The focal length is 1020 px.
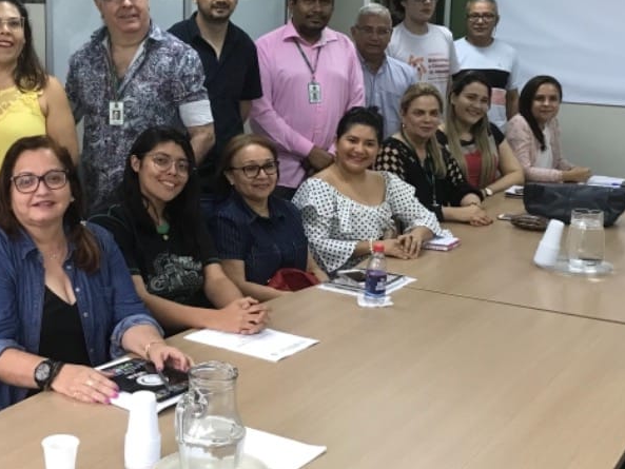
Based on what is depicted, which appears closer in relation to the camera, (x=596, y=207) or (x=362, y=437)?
(x=362, y=437)

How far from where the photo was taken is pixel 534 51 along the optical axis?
23.9ft

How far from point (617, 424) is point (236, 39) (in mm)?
2506

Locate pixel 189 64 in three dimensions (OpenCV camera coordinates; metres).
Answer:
(-0.47, -0.64, 3.80)

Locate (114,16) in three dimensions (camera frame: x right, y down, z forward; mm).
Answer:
(-728, -803, 3676)

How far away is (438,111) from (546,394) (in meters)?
2.11

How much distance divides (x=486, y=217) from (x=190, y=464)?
2917 mm

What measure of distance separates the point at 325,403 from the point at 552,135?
4.00 metres

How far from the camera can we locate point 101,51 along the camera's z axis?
3.77 m

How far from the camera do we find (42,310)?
99.4 inches

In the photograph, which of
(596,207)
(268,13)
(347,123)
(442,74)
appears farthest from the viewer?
(268,13)

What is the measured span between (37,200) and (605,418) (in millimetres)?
1424

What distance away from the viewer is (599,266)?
3.82m

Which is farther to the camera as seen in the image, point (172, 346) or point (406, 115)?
point (406, 115)

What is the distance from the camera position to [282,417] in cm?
226

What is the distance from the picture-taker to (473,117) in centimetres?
503

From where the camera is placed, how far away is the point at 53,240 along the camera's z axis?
8.49 feet

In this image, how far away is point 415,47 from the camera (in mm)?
5811

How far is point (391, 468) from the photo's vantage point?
2039mm

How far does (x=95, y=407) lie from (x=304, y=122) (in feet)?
8.57

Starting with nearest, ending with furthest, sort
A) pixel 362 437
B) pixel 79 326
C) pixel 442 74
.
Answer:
pixel 362 437, pixel 79 326, pixel 442 74

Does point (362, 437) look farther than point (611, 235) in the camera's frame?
No

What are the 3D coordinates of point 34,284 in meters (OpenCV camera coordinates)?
(-0.70, 0.13, 2.52)
